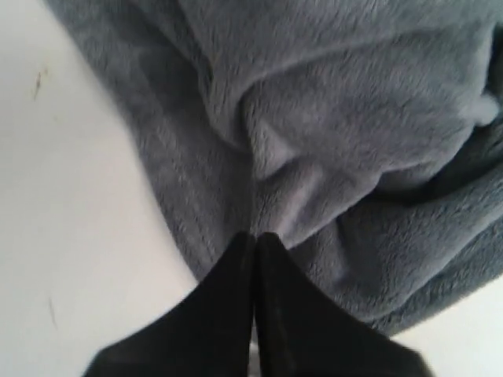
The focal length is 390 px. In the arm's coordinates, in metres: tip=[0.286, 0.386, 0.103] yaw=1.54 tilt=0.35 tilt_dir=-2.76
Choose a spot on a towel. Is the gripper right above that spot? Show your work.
Towel: pixel (332, 125)
Where the gripper would land: (277, 223)
Error right in the image ~ 0.025 m
Error up in the image ~ 0.052 m
Image right, in the arm's axes = (cos(yaw), sin(yaw)) = (cos(1.54), sin(1.54)) = (0.031, 1.000)
Image up, in the arm's axes = (-sin(yaw), cos(yaw)) = (-1.000, 0.031)
Move = error right * image right + error up * image up = 0.025 * (0.031, 1.000) + 0.052 * (-1.000, 0.031) = (-0.051, 0.027) m
Target = tip + move = (0.286, 0.386) + (-0.051, 0.027) = (0.235, 0.413) m
Length of the move = sqrt((-0.051)**2 + 0.027**2) = 0.058 m
Lined up (within 0.02 m)? 0.058 >= 0.02, so no
